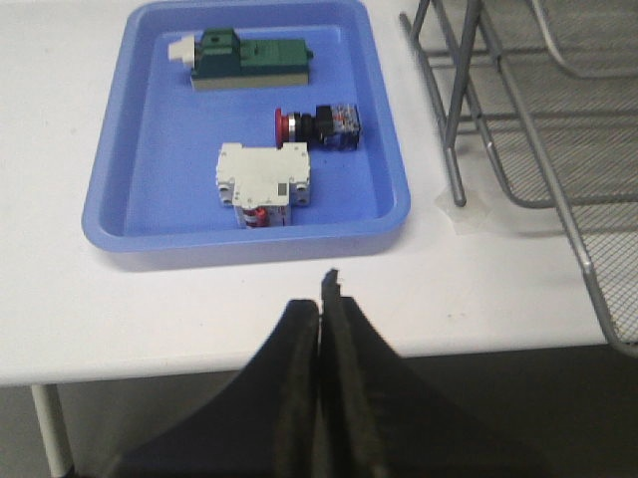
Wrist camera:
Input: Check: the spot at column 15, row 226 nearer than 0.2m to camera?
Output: Nope
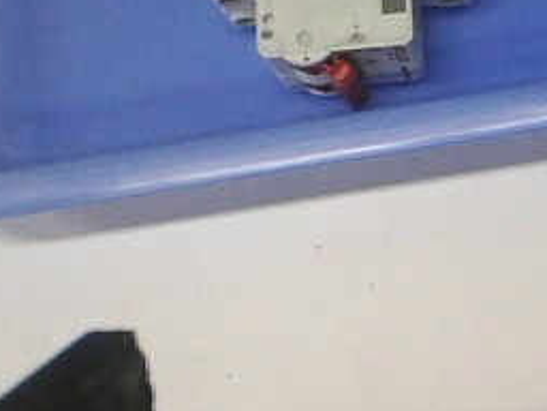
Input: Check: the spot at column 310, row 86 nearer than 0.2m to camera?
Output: Nope
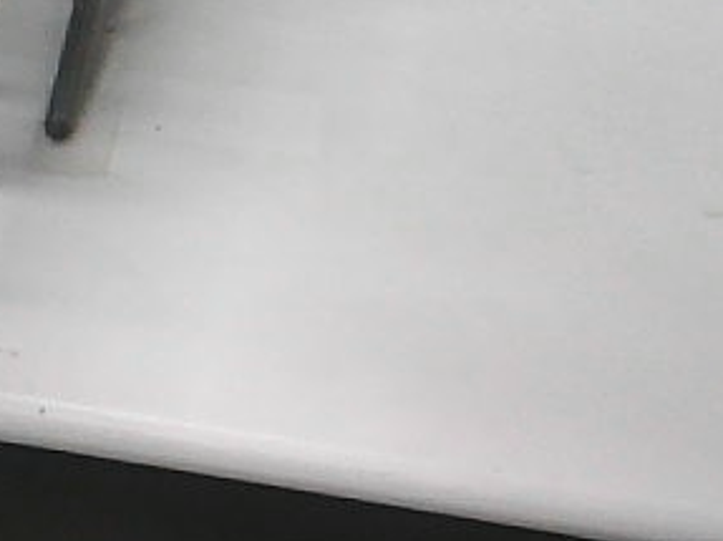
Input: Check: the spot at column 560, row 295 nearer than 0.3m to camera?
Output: Nope
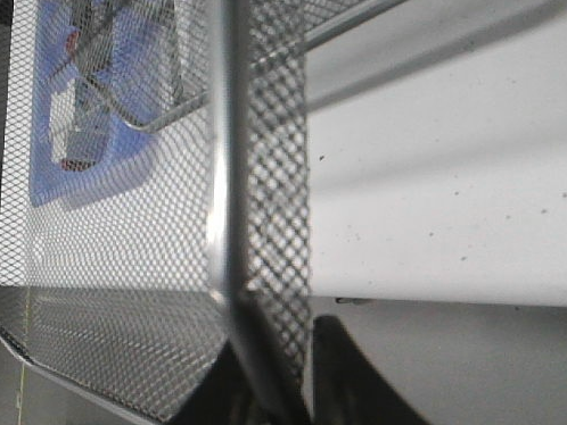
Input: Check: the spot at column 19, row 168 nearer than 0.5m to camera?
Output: Yep
